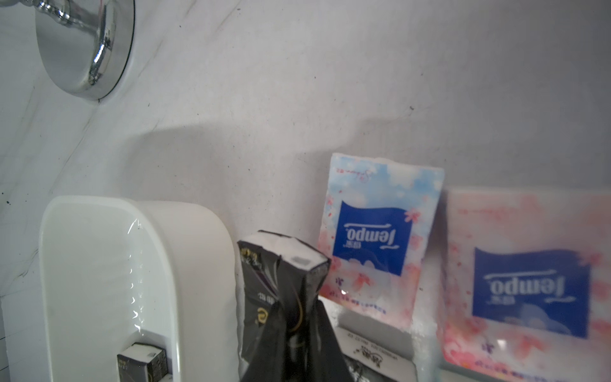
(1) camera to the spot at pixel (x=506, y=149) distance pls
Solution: Roughly 10.1cm.
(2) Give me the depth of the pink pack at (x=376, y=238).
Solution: Looks like 9.9cm.
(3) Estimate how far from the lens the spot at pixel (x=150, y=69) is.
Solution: Around 20.1cm.
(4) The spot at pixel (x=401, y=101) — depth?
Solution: 11.7cm or so.
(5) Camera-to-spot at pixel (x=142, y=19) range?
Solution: The depth is 19.8cm.
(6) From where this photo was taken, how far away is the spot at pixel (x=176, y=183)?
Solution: Around 19.5cm.
